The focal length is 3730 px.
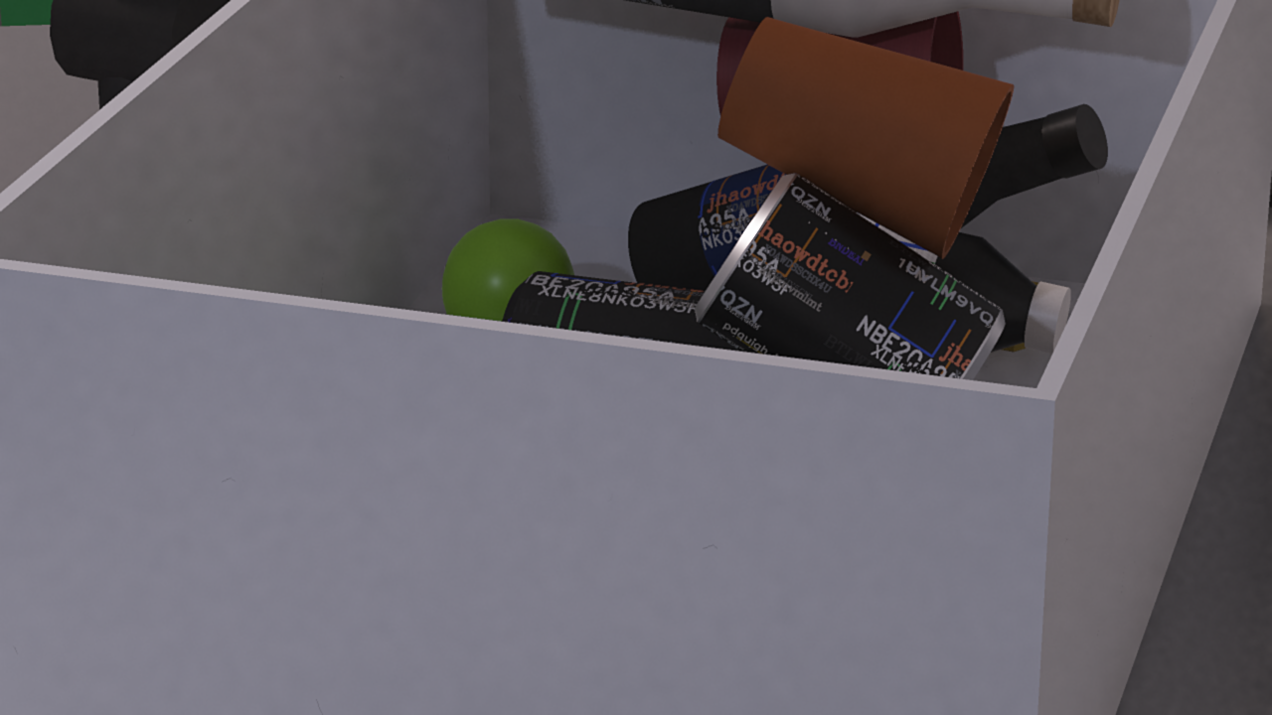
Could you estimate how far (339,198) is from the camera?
1.68 m

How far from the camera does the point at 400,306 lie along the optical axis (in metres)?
1.79

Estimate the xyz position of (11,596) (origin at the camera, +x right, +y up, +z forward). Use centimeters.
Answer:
(-22.6, -8.6, 134.8)

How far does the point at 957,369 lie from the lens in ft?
4.93

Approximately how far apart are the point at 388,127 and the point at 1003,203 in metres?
0.31

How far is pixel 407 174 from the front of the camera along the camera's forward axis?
177.2 cm

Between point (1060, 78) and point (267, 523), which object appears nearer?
point (267, 523)

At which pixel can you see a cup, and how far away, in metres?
[868, 126], 1.519 metres

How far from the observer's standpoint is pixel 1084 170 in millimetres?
1659

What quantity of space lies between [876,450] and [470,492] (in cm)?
14.6

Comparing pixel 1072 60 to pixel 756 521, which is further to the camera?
pixel 1072 60

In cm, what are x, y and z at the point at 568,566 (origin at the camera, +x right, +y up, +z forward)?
(-2.3, -7.2, 127.6)

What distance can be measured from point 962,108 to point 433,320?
342mm

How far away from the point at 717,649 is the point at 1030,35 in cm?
59.3

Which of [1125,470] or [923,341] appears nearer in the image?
[1125,470]

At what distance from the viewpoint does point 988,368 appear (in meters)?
1.74

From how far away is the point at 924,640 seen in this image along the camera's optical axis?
1247 millimetres

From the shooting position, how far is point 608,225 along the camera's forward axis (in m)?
1.89
